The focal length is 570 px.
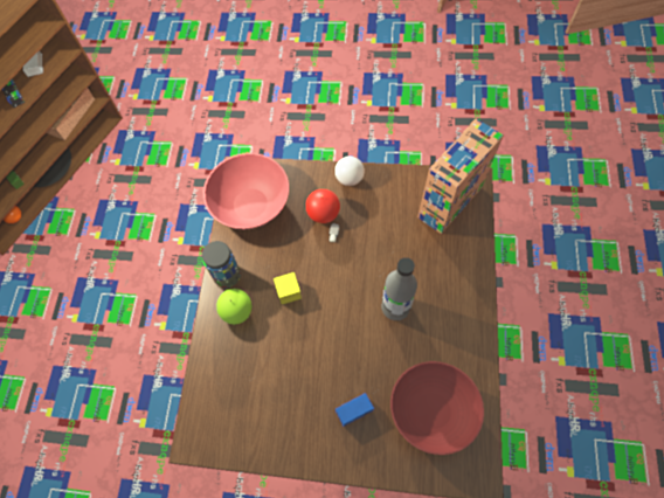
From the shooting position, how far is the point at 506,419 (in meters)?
1.892

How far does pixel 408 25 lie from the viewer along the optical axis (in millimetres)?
2600

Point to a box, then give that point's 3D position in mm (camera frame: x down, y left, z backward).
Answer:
[354, 409], at (313, -43, -1118)

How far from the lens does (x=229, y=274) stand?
3.938ft

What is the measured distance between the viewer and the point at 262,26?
2630 millimetres

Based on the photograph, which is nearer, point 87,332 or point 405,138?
point 87,332

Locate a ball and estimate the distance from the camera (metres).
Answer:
(350, 171), 1.307 metres

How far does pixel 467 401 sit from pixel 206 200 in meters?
0.697

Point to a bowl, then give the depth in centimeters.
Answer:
(246,191), 135.9 centimeters

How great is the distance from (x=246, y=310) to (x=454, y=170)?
0.505 meters

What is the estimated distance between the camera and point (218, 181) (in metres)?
1.329

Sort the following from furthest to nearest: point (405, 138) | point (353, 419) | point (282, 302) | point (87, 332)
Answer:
point (405, 138) → point (87, 332) → point (282, 302) → point (353, 419)

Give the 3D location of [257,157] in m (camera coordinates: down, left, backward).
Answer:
(-0.215, 0.175, -1.327)

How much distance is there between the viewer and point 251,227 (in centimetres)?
124.5

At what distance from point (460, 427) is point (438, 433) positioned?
0.041 metres

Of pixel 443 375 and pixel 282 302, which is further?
pixel 282 302

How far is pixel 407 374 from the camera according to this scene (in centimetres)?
113.5

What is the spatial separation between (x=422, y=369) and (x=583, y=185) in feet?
4.644

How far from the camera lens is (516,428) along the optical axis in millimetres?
1879

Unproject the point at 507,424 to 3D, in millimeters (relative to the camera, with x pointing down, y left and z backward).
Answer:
(564, -560, -1884)
